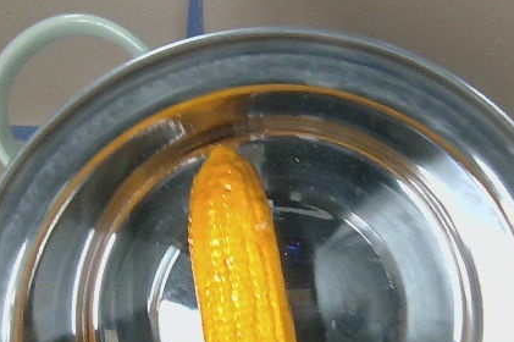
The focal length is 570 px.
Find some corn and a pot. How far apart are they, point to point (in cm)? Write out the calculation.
Corn: pixel (236, 259), depth ≈ 26.4 cm
Pot: pixel (445, 290), depth ≈ 28.9 cm
Difference across the image ≈ 10.6 cm
Depth difference = 28.9 - 26.4 = 2.5 cm
Distance = sqrt(difference across the image^2 + depth difference^2) = sqrt(10.6^2 + 2.5^2) = 10.9 cm
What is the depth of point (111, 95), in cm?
21.8
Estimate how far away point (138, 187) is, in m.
0.272
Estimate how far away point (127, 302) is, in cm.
30.0
